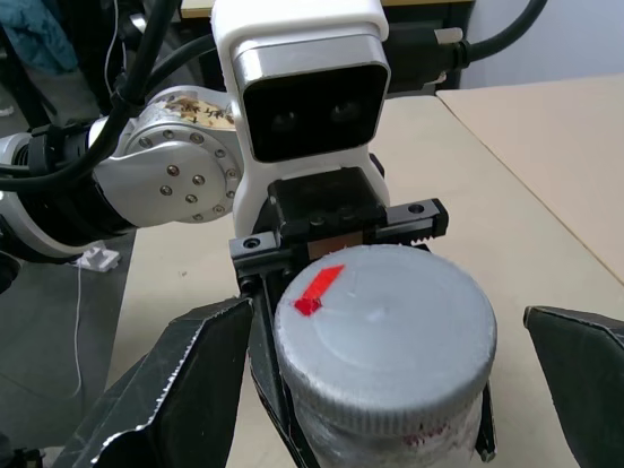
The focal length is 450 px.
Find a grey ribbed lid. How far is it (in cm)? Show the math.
Position in the image: (392, 355)
Edge pixels: (276, 340), (495, 340)
Apparent size = 495 - 276 = 219 px
Real size: about 4.6 cm
Distance from the camera = focal length * real size / apparent size = 450 * 4.6 / 219 = 9.5 cm
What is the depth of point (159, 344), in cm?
7.0
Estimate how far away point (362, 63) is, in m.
0.115
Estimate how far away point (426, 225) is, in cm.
15.7
